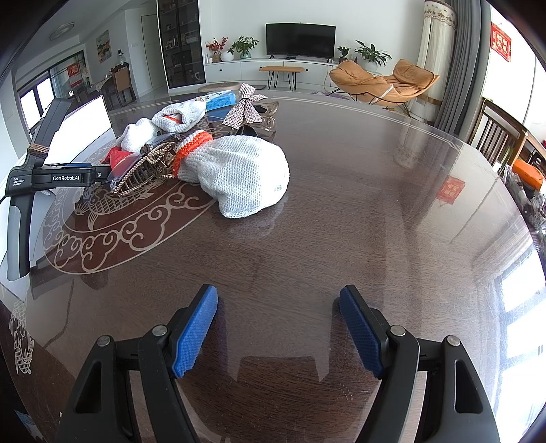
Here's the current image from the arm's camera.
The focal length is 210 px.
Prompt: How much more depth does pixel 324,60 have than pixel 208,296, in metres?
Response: Roughly 1.826 m.

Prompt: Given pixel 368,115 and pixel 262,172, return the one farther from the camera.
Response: Pixel 368,115, it's more distant.

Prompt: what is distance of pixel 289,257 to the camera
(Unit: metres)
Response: 0.139 m from the camera.

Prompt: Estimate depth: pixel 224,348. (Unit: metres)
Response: Close to 0.102 m.

